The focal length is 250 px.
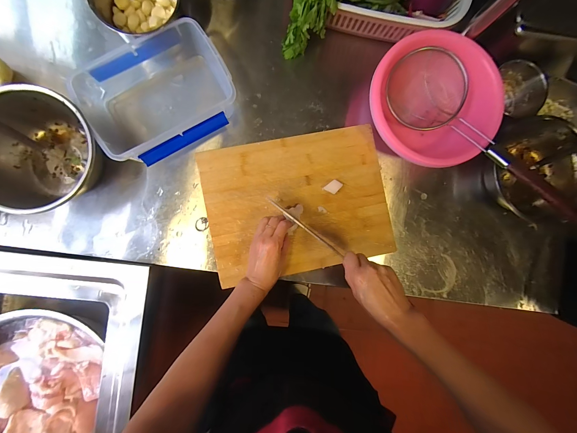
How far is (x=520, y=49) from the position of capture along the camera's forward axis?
52.8cm

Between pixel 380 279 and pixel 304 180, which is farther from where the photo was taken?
pixel 304 180

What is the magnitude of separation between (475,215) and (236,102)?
58.8cm

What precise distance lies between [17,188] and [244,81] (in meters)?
0.470

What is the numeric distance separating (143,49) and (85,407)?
0.812 metres

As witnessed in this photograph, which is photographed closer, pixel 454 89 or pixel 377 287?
pixel 377 287

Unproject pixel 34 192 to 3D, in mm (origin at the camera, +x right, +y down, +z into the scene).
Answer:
(-480, -46, 475)

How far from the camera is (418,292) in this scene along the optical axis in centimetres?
55.2

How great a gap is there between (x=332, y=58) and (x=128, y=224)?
24.01 inches

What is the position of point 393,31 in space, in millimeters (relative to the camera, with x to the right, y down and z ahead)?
(218, -382, 520)

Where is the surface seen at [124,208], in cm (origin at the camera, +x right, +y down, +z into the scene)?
(-36.6, -1.8, 56.1)

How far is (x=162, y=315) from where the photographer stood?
1.071 metres

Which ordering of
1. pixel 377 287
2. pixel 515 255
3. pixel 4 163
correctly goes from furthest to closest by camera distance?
pixel 515 255, pixel 4 163, pixel 377 287

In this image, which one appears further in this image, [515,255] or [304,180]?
[515,255]

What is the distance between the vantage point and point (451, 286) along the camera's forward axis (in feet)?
1.827

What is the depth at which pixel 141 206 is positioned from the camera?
0.577 meters

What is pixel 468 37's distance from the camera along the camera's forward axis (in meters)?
0.488

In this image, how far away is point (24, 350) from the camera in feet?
1.944

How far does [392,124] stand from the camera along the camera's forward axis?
0.518m

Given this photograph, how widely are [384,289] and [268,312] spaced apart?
3.384ft

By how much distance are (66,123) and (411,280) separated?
78.0 cm

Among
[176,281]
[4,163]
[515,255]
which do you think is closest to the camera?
[4,163]

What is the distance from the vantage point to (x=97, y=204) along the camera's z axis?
52.1cm
